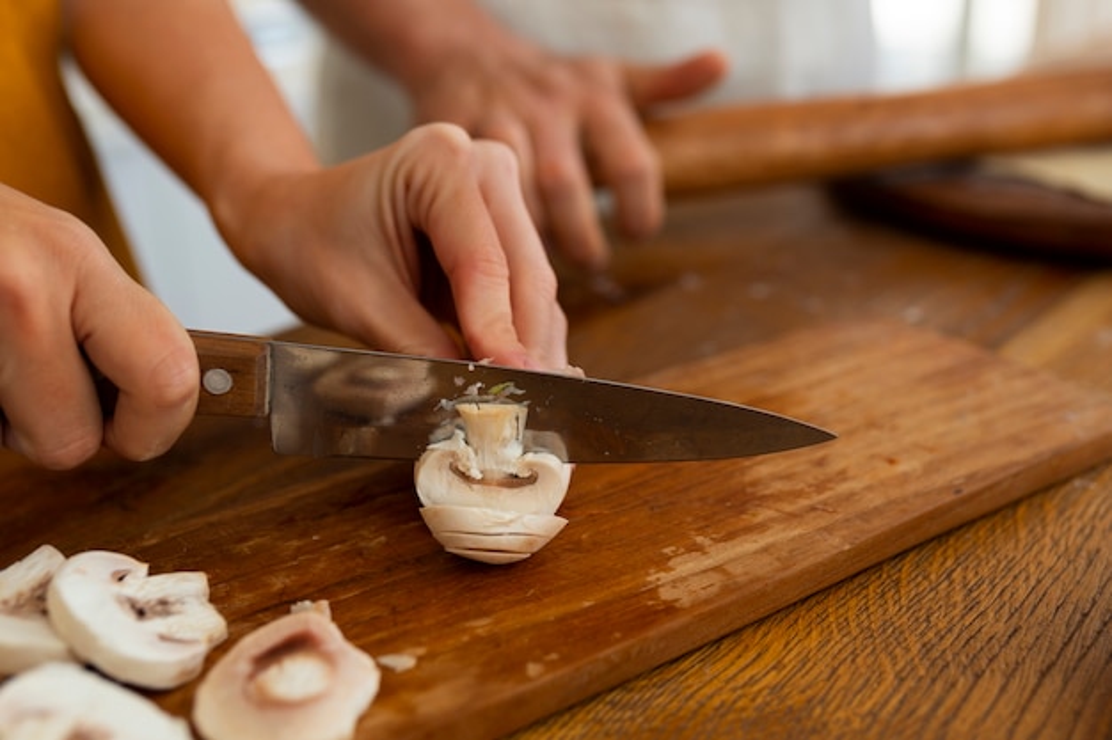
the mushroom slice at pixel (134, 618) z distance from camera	48.7 centimeters
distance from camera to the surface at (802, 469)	59.0 centimeters
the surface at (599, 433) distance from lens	55.8 centimeters
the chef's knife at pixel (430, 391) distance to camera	54.9 centimeters
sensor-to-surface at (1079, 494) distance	60.1 centimeters
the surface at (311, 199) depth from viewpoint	60.8 centimeters
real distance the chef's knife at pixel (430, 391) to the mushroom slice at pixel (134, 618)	11.4 centimeters
